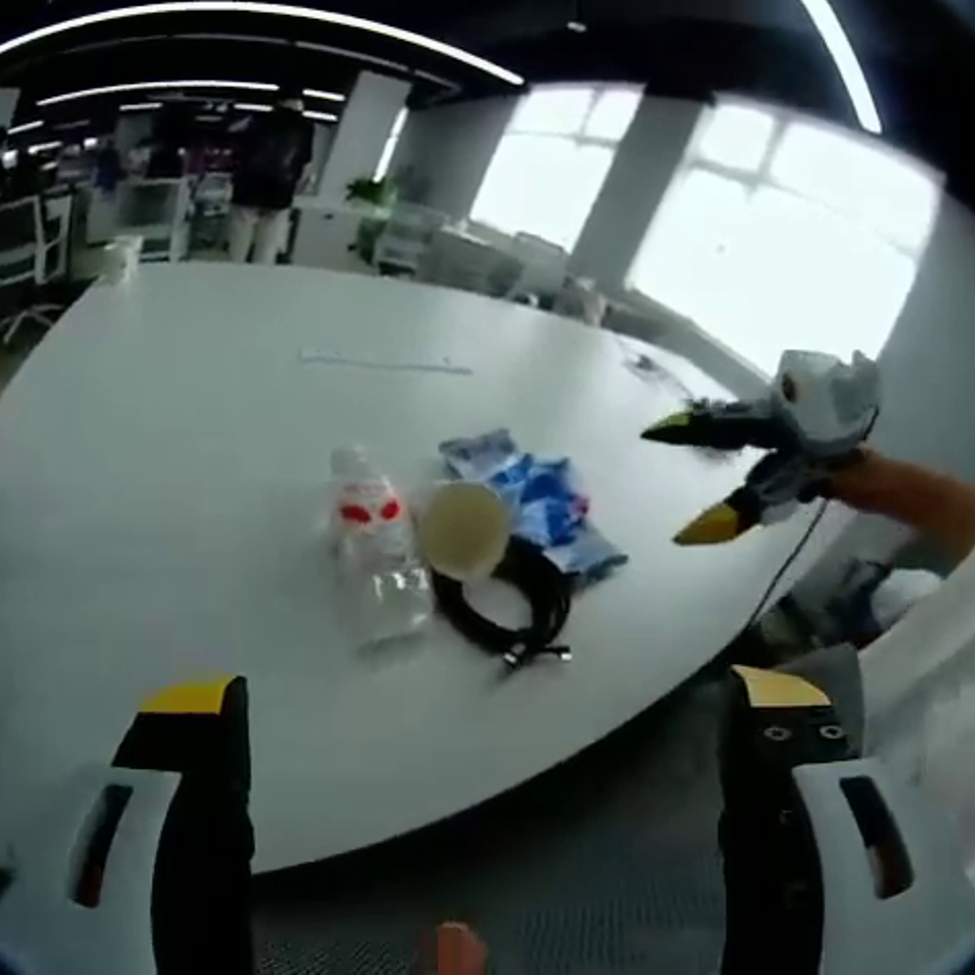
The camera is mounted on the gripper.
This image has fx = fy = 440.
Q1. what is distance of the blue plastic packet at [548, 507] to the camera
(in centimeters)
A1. 44.5 cm.

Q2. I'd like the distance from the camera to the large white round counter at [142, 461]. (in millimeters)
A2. 323 mm.

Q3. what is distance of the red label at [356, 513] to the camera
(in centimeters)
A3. 30.5 cm.

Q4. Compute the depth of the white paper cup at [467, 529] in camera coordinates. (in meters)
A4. 0.313 m.

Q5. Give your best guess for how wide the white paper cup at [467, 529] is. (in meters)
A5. 0.072 m.

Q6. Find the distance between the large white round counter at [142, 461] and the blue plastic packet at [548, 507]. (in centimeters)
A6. 40.8 cm.

